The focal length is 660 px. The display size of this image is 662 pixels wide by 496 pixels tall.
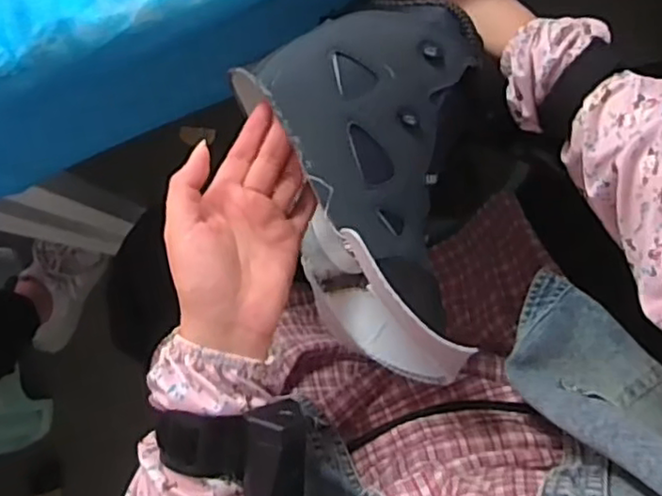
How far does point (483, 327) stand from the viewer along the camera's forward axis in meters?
0.598

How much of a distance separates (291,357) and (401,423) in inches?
4.78

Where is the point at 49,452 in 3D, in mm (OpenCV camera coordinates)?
(-480, 349, 1125)

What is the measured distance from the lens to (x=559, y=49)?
40.8 centimetres

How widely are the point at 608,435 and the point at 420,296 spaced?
0.419 ft

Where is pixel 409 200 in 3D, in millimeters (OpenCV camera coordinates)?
(49, -30, 416)

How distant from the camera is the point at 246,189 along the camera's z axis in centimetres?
41.3

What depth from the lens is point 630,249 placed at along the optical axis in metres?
0.394

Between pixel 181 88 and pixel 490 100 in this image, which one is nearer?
pixel 490 100

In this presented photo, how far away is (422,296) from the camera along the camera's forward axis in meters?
0.399

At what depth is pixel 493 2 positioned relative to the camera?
0.450 meters

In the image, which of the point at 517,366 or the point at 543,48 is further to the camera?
the point at 517,366

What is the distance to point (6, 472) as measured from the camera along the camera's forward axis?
1059 millimetres

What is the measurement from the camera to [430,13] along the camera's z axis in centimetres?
40.7

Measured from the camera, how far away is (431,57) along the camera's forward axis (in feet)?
1.319

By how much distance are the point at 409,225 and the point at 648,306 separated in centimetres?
14.3

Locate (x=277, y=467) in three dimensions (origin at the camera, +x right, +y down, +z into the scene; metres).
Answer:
(-0.028, 0.117, 0.355)

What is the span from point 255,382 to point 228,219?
9.9 centimetres

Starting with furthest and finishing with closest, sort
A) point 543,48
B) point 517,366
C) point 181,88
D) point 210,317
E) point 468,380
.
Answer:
point 181,88 → point 468,380 → point 517,366 → point 543,48 → point 210,317

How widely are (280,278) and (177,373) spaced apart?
0.269ft

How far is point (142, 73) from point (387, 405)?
33.5 cm

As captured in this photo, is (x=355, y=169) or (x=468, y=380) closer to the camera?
(x=355, y=169)

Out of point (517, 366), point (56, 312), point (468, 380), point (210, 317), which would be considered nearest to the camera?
point (210, 317)
